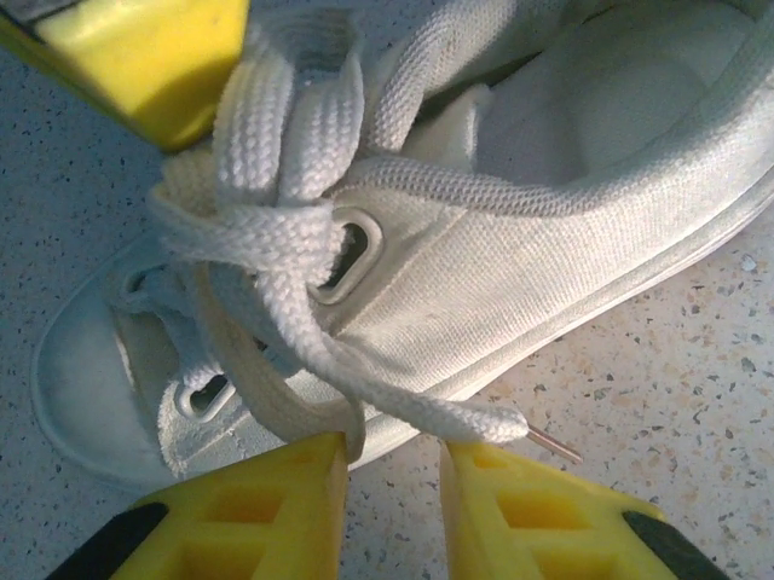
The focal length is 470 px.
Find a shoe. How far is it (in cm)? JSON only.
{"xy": [388, 226], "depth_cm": 8.4}
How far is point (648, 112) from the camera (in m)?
0.125
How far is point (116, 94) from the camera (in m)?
0.073
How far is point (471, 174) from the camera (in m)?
0.079
